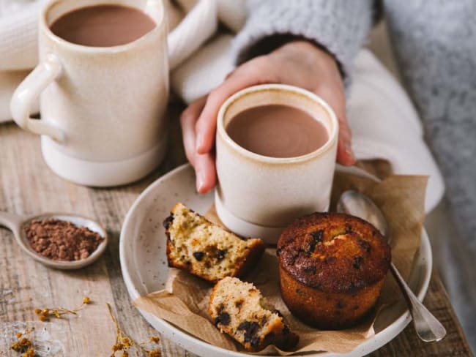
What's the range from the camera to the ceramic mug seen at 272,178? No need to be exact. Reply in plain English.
It's about 59 centimetres away.

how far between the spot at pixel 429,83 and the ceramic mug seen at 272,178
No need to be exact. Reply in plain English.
29 centimetres or so.

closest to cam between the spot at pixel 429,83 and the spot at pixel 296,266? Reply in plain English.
Should be the spot at pixel 296,266.

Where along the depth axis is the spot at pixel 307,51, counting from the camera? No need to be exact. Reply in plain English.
Its depth is about 72 centimetres.

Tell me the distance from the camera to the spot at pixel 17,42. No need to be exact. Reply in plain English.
About 72 centimetres.

